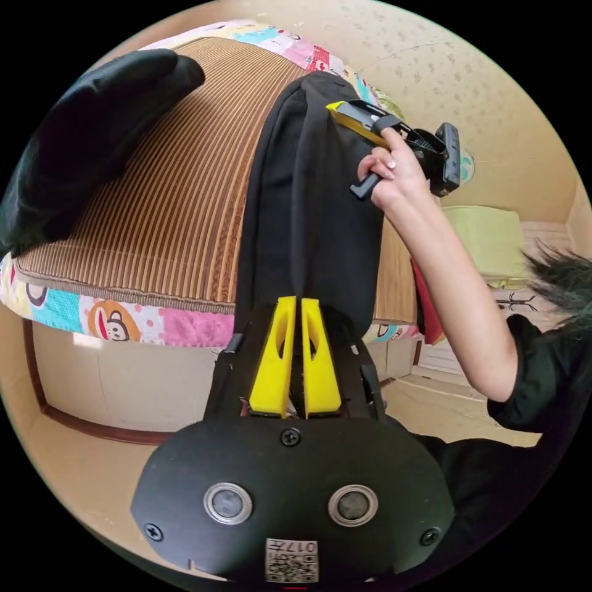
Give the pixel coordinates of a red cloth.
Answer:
[425,296]

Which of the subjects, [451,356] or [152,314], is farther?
[451,356]

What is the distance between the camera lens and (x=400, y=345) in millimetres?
1705

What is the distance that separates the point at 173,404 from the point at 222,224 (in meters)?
0.936

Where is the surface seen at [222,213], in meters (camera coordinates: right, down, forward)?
(-0.092, -0.108, 0.184)

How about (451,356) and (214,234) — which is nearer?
(214,234)

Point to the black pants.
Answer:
[308,203]

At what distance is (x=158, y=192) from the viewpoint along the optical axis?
0.439 ft

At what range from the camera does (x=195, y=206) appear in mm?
164

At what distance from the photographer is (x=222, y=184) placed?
0.180m

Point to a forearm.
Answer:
(456, 283)

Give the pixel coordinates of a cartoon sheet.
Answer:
[123,314]

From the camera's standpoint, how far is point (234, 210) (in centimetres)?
19.3

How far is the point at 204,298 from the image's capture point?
0.180m

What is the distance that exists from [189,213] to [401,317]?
54.7 cm

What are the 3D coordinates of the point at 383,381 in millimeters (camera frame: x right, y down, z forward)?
(864, 798, 1532)

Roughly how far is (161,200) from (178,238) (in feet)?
0.173

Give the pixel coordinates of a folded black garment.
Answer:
(92, 123)

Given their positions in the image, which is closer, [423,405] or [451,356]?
[423,405]

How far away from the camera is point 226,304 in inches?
7.68

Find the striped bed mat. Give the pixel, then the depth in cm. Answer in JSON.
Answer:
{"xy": [179, 185], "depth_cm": 14.7}

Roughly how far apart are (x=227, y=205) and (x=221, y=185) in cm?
3.0

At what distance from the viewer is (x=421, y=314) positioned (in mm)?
559
